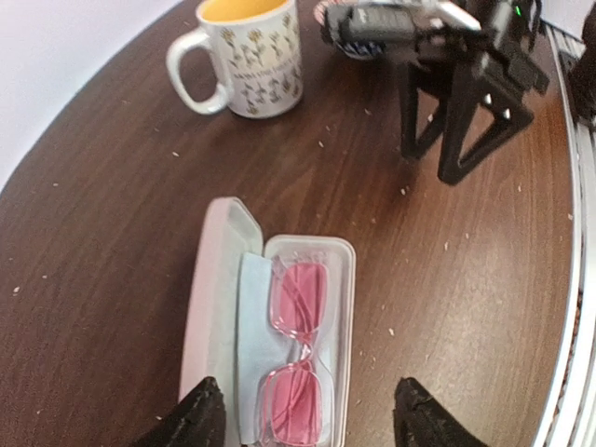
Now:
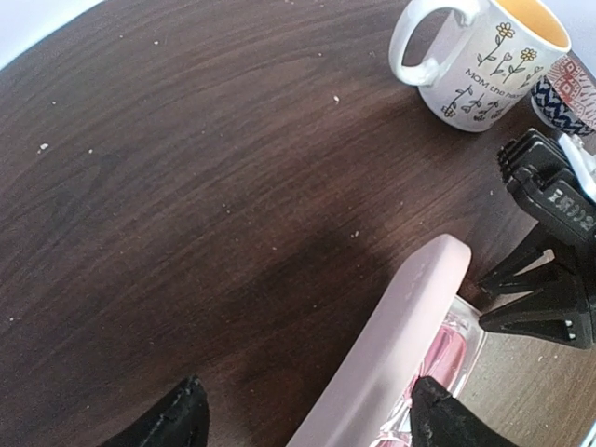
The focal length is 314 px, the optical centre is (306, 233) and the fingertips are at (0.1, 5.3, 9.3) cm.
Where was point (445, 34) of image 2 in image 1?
[214, 63]
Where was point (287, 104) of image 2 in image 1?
[146, 177]
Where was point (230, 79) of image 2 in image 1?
[106, 183]
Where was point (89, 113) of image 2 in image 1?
[34, 253]
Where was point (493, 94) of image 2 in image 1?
[264, 77]
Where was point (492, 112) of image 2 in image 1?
[279, 88]
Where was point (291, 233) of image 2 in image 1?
[175, 259]
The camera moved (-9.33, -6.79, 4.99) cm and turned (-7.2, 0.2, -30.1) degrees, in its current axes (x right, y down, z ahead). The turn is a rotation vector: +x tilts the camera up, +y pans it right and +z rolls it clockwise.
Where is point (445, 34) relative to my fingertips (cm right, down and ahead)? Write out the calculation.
In image 1: (214, 63)
Lens distortion: too large to triangulate
Estimated depth ≈ 18.8 cm
Right of the camera ≈ 10.5 cm
Down from the camera ≈ -14.9 cm
Offset = (right, down, depth) − fingertips = (10.5, -14.9, 18.8) − (0.1, 5.3, 9.3) = (10.4, -20.2, 9.5) cm
Would closing now pinch that exact spot? no
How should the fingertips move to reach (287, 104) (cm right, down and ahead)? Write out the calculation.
In image 1: (146, 177)
Lens distortion: too large to triangulate
Estimated depth ≈ 22.9 cm
Right of the camera ≈ -1.5 cm
Down from the camera ≈ -9.9 cm
Offset = (right, down, depth) − fingertips = (-1.5, -9.9, 22.9) − (0.1, 5.3, 9.3) = (-1.6, -15.2, 13.6) cm
Would closing now pinch that exact spot? no
